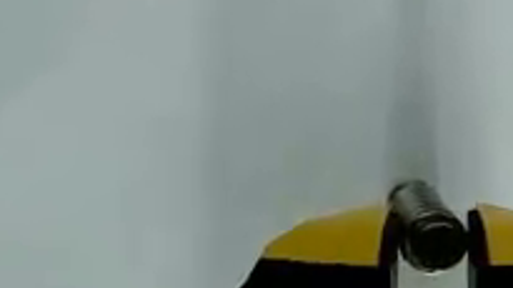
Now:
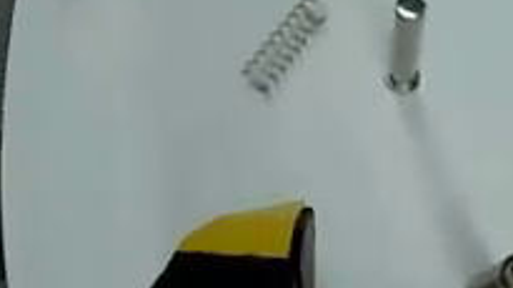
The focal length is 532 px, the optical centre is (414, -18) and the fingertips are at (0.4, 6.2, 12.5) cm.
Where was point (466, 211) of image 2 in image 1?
[434, 90]
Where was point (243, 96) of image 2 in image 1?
out of view
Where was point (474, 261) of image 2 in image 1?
[419, 155]
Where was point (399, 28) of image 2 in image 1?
out of view
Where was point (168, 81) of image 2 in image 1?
out of view
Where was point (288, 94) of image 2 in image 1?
out of view
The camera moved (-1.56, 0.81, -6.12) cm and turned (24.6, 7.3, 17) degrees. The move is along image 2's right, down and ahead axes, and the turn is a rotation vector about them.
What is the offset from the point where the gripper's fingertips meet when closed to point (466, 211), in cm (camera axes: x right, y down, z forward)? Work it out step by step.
Same point in image 1: (434, 90)
Lens distortion: too large to triangulate
Depth by eye: about 20.6 cm
Right of the camera: about 2.2 cm
Down from the camera: about 9.5 cm
Offset = (right, down, depth) - fingertips = (2.2, 9.5, 20.6) - (0.4, 6.2, 12.5) = (1.8, 3.3, 8.1) cm
Would the fingertips close on that exact spot? no
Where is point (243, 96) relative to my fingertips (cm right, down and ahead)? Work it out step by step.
Same point in image 1: out of view, so can't triangulate
Depth by eye: about 23.2 cm
Right of the camera: about -7.9 cm
Down from the camera: about 5.2 cm
Offset = (right, down, depth) - fingertips = (-7.9, 5.2, 23.2) - (0.4, 6.2, 12.5) = (-8.3, -1.0, 10.7) cm
Would the fingertips close on that exact spot? no
